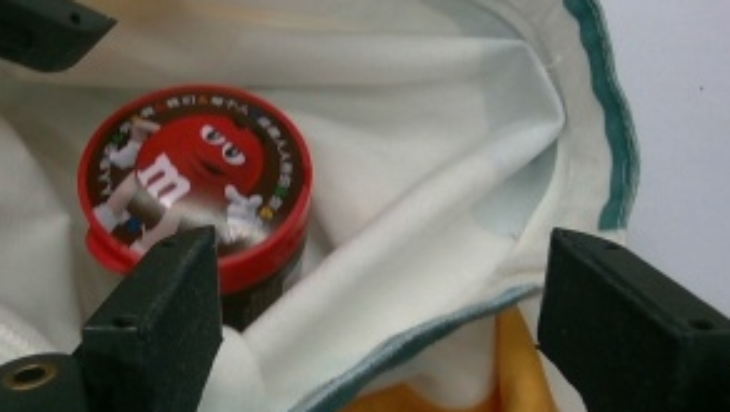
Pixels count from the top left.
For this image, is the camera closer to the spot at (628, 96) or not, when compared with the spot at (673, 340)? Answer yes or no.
No
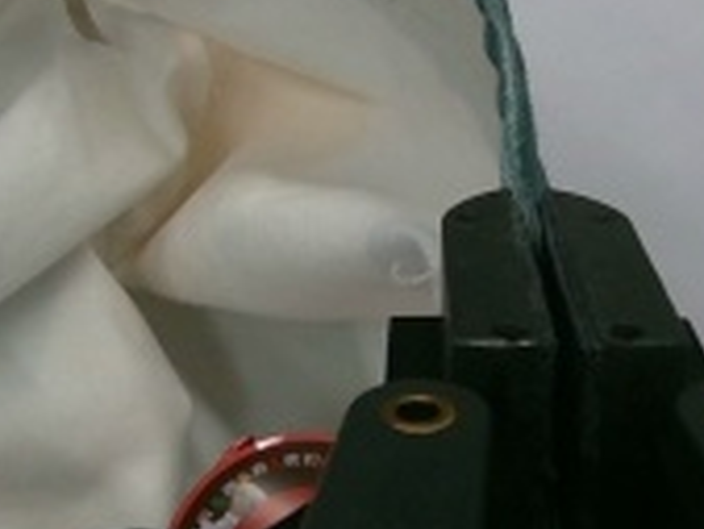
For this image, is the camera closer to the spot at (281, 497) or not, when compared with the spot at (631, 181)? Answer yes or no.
Yes
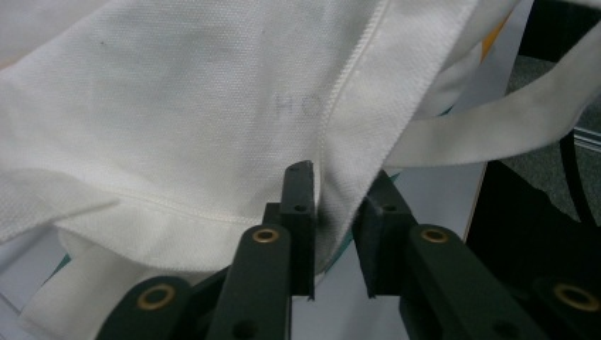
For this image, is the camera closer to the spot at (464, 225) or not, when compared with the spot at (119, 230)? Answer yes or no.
No
